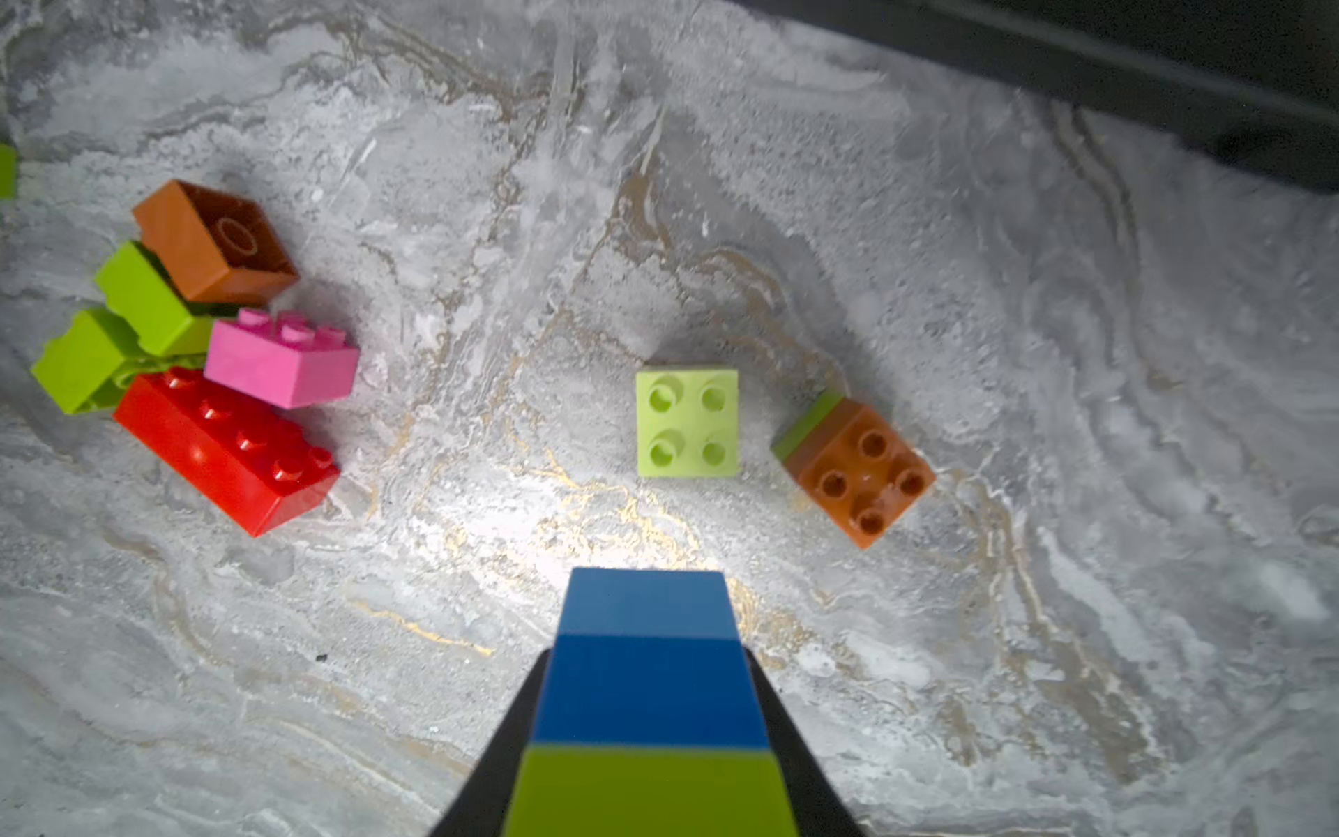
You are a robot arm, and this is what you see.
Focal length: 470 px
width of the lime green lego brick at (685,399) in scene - 0.031 m.
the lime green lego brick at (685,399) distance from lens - 0.145 m.
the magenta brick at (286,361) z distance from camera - 0.158 m.
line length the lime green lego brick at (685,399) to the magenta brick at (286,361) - 0.134 m.
